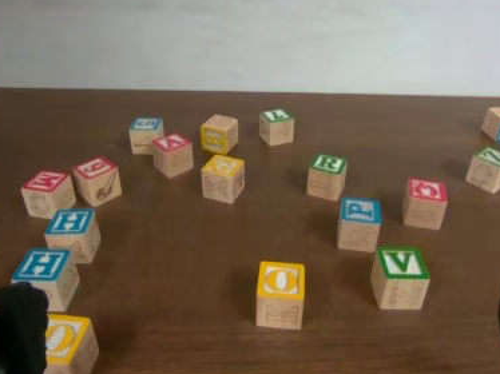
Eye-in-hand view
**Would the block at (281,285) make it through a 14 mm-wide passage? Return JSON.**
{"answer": false}

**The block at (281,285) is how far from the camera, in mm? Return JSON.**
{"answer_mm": 282}

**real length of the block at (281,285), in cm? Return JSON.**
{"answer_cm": 4.2}

